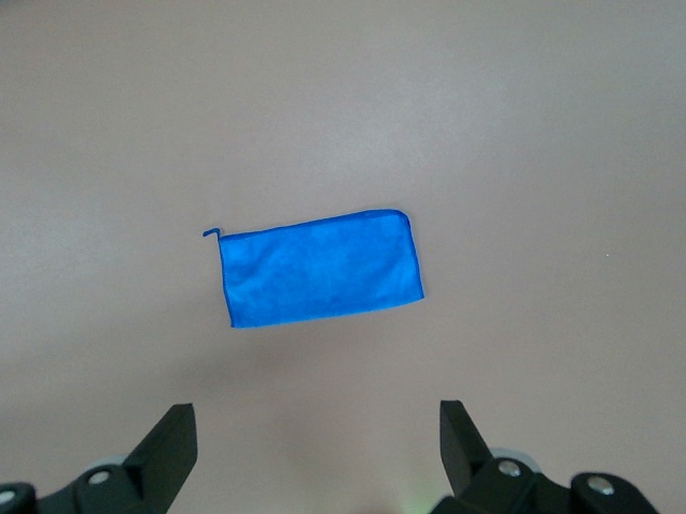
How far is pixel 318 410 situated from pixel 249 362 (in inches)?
5.29

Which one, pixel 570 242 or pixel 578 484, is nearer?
pixel 578 484

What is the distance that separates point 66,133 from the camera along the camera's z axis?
58.8 centimetres

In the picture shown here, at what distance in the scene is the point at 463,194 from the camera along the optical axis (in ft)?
1.975

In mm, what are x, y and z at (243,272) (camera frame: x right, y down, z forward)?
(-153, 21, 625)

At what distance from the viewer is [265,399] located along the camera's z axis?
0.655 m

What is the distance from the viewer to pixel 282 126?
1.930ft

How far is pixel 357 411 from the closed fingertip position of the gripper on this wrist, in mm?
526

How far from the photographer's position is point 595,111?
23.01 inches

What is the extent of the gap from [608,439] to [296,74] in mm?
741

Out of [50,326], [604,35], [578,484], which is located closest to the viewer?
[578,484]

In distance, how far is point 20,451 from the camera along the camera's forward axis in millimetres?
663

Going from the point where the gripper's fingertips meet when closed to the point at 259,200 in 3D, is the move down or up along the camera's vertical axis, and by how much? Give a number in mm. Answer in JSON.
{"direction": "up", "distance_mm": 144}

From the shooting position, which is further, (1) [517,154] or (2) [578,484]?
(1) [517,154]

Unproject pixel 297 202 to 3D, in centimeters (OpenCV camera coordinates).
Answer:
(-7.1, -8.2, 60.8)

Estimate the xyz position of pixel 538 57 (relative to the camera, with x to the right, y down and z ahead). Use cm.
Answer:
(27.0, -28.2, 57.5)

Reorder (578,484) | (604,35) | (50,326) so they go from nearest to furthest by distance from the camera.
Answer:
(578,484), (604,35), (50,326)

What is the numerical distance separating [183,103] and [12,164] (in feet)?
0.879

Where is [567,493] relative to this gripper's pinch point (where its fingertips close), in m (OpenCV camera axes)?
(0.066, -0.002, -0.063)

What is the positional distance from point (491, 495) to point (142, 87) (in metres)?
0.652

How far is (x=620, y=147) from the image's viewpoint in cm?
59.1

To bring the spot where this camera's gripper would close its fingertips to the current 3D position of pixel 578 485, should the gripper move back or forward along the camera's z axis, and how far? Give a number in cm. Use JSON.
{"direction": "back", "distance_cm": 6.7}

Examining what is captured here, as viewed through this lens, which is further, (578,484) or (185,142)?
(185,142)

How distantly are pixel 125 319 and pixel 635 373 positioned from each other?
79.7 cm

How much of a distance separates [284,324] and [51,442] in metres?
0.428

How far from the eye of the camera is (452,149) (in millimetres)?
592

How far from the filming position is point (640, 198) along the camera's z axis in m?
0.602
